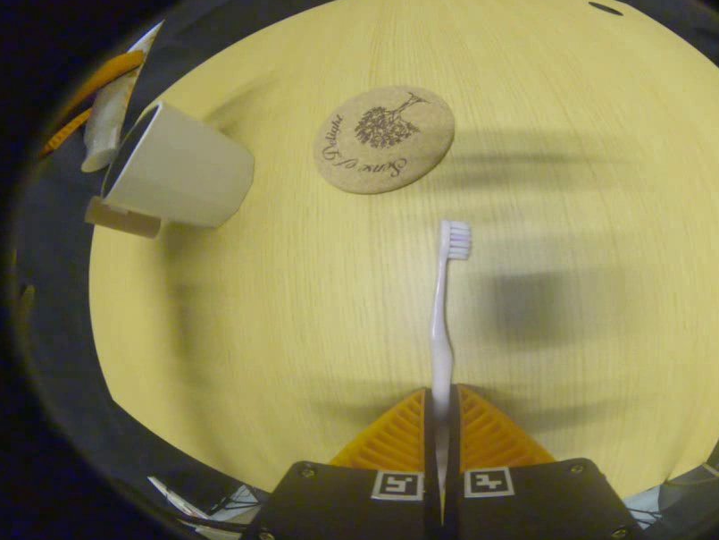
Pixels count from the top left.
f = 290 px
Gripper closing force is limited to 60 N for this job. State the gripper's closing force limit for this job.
60 N

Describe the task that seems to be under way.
The gripper is holding a toothbrush, probably to move it, perhaps into the cup.

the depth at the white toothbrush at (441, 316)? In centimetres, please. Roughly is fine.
14

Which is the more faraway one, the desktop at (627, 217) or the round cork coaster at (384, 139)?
round cork coaster

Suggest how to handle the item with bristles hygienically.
Grip the handle, avoid the bristles

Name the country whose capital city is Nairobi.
Nairobi is the capital of Kenya.

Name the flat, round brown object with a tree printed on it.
A cork coaster

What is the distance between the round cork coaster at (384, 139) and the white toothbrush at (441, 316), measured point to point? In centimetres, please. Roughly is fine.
13

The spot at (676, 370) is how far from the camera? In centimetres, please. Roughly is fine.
8

